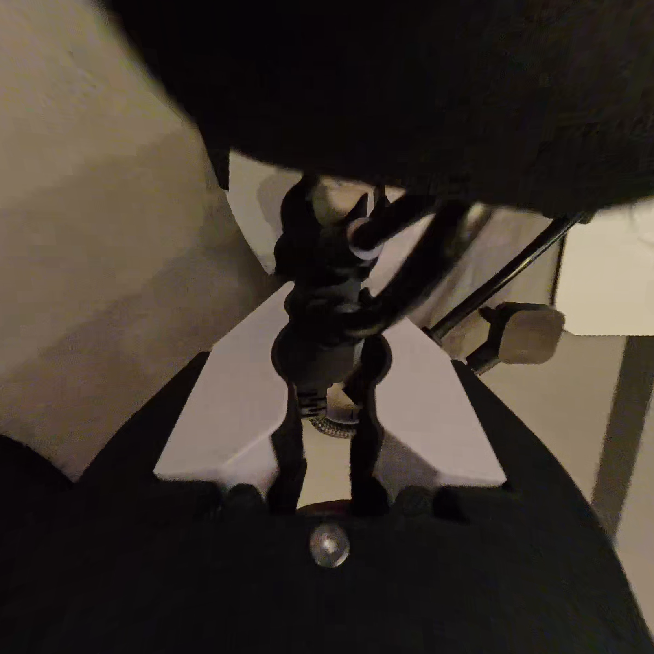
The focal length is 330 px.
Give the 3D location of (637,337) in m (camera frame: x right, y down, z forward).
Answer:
(0.250, 0.008, 0.264)

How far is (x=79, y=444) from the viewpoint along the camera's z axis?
169mm

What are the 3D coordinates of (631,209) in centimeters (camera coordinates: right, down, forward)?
(21.2, -8.3, 22.7)

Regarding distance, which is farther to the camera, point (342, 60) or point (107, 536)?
point (107, 536)

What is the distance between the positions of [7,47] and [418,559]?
225mm

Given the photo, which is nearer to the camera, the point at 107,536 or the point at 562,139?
the point at 562,139

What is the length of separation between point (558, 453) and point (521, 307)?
16.5 centimetres

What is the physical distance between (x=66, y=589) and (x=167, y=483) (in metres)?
0.02

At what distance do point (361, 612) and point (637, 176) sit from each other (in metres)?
0.06

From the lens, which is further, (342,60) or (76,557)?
(76,557)

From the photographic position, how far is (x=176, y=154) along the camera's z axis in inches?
6.15

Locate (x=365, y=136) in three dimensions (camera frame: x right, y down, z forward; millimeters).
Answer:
(3, -17, 28)

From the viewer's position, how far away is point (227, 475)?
0.210 ft

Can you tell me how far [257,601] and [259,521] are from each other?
0.034 ft

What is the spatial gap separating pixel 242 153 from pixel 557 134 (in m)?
0.03

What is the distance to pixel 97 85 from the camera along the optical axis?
0.14m

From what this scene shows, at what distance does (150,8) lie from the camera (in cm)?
2.5

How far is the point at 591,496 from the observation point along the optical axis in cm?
28.8

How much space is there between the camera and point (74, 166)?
14.6 centimetres

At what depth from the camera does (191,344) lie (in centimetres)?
17.5

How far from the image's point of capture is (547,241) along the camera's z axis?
0.17 meters
